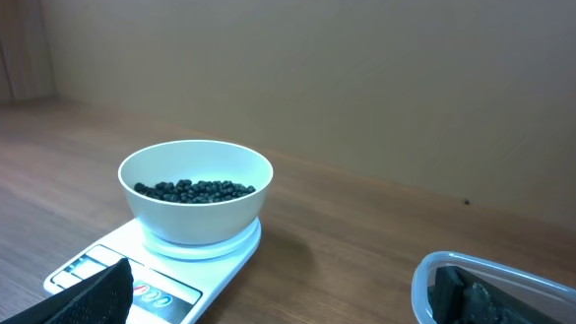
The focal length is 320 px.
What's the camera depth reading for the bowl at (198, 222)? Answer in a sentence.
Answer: It's 30.0 cm away.
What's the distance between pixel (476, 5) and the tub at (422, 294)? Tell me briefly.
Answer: Estimated: 44.1 cm.
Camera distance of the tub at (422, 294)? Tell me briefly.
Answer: Roughly 25.9 cm from the viewpoint.
